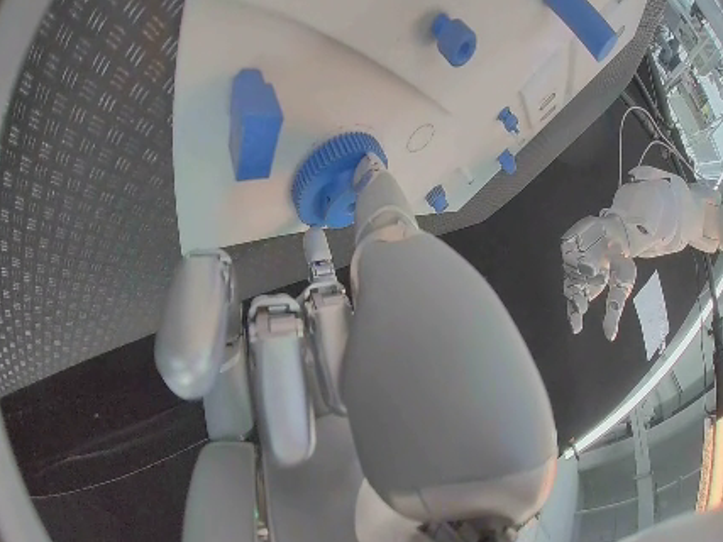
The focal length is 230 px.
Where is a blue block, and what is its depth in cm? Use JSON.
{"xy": [253, 122], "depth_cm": 5.1}
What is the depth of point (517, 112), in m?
0.19
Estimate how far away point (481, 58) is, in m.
0.10
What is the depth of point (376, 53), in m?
0.07
